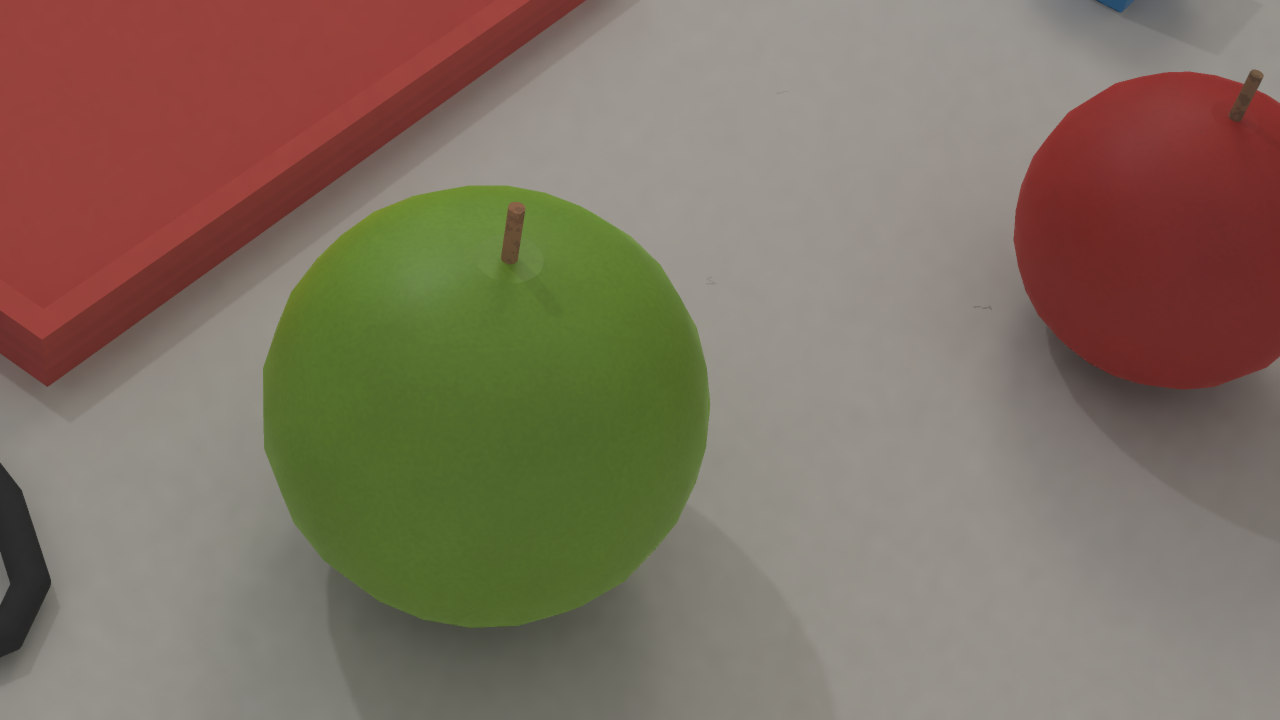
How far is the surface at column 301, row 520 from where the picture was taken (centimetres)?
Approximately 27.9 cm
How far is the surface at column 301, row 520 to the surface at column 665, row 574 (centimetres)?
Approximately 6.9 cm
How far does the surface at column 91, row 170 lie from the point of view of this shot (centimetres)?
Approximately 35.8 cm
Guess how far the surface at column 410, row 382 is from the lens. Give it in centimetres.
Approximately 25.9 cm
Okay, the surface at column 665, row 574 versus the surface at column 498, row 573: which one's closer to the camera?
The surface at column 498, row 573
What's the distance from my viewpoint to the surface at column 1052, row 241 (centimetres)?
Approximately 34.3 cm
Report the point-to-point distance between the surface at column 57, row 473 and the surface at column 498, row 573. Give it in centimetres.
Approximately 9.0 cm
